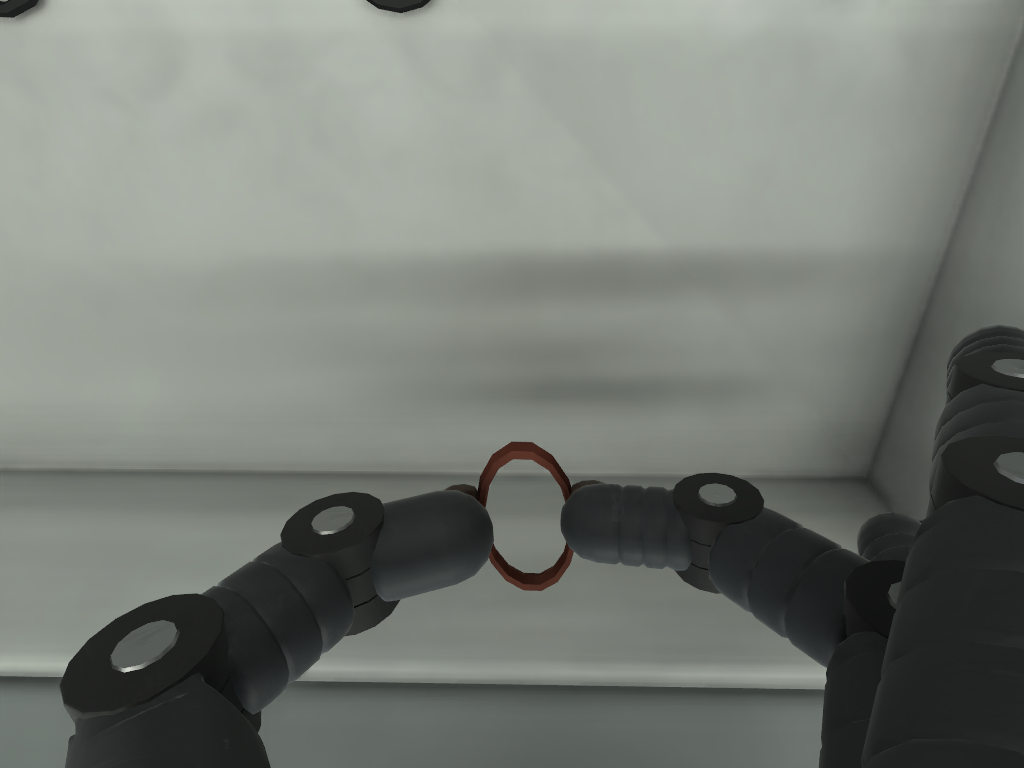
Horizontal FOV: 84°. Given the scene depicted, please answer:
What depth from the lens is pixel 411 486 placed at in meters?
0.237

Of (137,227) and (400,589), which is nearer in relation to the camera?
(400,589)

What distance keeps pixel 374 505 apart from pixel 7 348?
0.205 m

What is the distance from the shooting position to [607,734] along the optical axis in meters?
0.156

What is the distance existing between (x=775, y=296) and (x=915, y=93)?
0.071 meters

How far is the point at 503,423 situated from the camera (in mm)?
233

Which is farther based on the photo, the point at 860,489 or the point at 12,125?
the point at 860,489

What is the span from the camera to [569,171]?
18.8cm

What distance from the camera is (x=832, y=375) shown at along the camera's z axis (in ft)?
0.723

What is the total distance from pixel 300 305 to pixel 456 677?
0.451 feet

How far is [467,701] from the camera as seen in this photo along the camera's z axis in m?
0.165

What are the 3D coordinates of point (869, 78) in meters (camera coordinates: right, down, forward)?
(0.109, -0.093, 0.174)

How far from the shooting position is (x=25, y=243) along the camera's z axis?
20.2cm

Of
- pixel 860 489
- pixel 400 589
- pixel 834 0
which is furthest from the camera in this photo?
pixel 860 489

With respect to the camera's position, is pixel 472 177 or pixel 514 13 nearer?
pixel 514 13

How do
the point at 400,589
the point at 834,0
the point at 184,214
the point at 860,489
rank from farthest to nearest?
the point at 860,489, the point at 184,214, the point at 834,0, the point at 400,589

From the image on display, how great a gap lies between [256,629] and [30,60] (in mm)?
196

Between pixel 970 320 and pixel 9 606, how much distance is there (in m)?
0.323

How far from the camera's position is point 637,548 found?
10.6cm

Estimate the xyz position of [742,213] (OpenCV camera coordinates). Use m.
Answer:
(0.078, -0.058, 0.193)

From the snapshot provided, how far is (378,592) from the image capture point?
0.351 ft

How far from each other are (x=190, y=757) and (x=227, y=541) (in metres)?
0.157

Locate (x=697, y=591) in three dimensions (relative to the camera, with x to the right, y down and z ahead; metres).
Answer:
(0.061, 0.068, 0.188)
